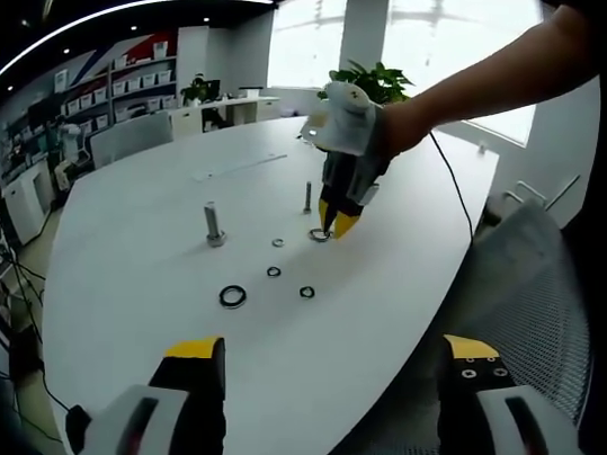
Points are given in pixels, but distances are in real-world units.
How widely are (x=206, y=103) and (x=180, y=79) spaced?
1.98 metres

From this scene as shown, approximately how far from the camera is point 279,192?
51.3 centimetres

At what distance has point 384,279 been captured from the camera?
0.995 ft

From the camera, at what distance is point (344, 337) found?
0.761 ft

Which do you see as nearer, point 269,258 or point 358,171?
point 358,171

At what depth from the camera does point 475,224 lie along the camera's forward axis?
43.4 centimetres

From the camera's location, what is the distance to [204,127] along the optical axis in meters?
3.13

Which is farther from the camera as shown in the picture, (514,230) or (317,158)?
(317,158)

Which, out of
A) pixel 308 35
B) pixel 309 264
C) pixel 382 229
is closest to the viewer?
pixel 309 264

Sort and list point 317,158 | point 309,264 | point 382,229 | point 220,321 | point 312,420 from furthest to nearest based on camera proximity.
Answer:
point 317,158
point 382,229
point 309,264
point 220,321
point 312,420

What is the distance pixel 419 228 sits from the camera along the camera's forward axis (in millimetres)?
413

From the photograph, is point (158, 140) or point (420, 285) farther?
point (158, 140)

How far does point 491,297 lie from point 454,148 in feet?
4.10

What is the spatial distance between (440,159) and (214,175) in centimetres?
87.5

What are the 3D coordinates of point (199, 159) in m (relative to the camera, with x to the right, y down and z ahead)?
(-0.346, -0.226, 0.719)

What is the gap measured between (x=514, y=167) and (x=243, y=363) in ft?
8.88

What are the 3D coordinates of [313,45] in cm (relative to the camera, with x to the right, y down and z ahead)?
(7.8, -278.9, 288.6)

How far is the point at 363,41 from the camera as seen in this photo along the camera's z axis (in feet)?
7.64

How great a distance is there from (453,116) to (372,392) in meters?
0.31

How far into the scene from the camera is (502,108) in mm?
187

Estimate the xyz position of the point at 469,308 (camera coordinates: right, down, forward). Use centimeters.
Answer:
(21.6, 10.5, 24.6)

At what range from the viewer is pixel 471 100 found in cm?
19.6

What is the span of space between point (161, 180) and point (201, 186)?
0.16 meters
